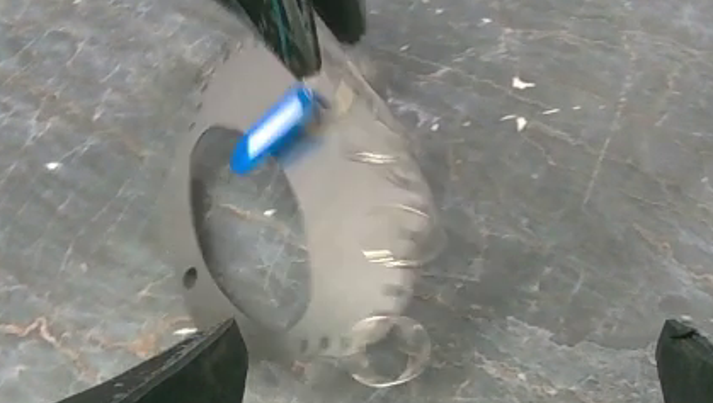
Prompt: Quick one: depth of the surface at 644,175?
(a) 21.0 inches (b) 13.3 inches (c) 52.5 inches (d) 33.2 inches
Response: (b) 13.3 inches

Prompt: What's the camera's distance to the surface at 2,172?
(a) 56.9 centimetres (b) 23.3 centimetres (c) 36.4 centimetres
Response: (c) 36.4 centimetres

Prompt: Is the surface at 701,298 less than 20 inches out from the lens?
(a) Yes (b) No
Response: (a) Yes

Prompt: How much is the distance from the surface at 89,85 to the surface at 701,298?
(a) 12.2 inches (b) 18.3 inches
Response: (a) 12.2 inches

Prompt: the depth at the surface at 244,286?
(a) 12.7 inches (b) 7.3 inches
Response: (a) 12.7 inches

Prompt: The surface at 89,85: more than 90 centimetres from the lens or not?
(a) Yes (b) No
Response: (b) No

